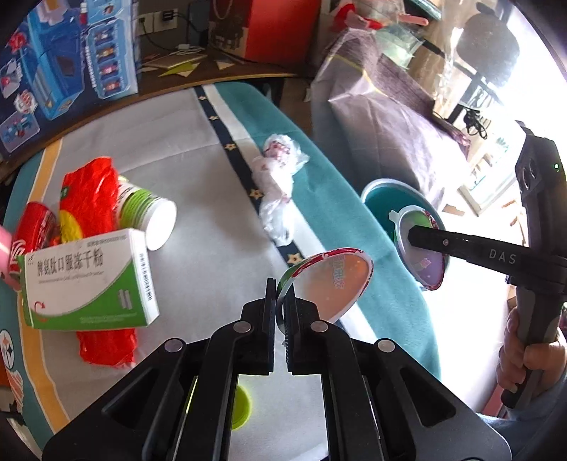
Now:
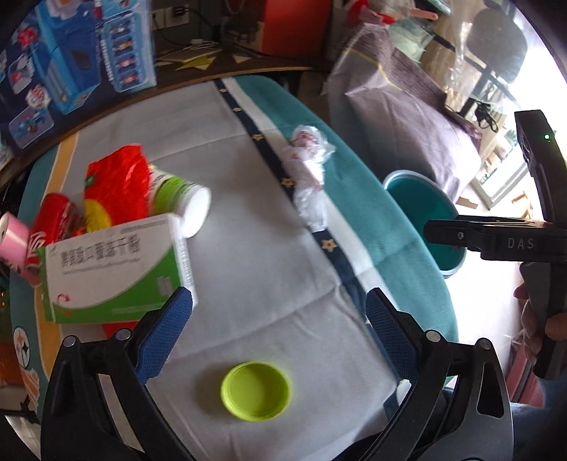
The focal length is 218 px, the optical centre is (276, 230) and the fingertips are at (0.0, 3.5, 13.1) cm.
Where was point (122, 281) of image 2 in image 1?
[88, 293]
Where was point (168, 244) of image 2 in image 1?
[128, 259]
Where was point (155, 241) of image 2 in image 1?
[116, 255]
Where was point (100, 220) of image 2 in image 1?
[72, 231]
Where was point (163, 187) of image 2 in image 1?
[130, 200]
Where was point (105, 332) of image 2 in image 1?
[78, 339]
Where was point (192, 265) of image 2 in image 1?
[154, 278]
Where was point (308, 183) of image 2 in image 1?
[275, 195]
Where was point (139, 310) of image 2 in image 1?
[103, 320]
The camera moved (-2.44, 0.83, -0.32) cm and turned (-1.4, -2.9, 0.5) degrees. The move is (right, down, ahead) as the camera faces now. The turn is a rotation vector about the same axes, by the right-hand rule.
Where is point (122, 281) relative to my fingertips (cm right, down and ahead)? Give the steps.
Match in image 1: (88, 293)
Lens distortion: too large to triangulate
Depth: about 12.4 cm
Right of the camera: about -11.0 cm
Down from the camera: about 3.7 cm
From the fingertips = (right, down, depth) - fingertips = (-11.0, 3.7, 12.4) - (0.0, 3.5, 13.1) = (-11.0, 0.2, -0.7) cm
Between the fingers? no
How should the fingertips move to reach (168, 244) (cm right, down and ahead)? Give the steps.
Match in image 1: (128, 259)
Lens distortion: too large to triangulate
Depth: about 13.6 cm
Right of the camera: about -7.4 cm
Down from the camera: about 0.9 cm
From the fingertips = (right, down, depth) - fingertips = (-7.4, 0.9, 13.6) - (0.0, 3.5, 13.1) = (-7.4, -2.6, 0.5) cm
Between the fingers? no
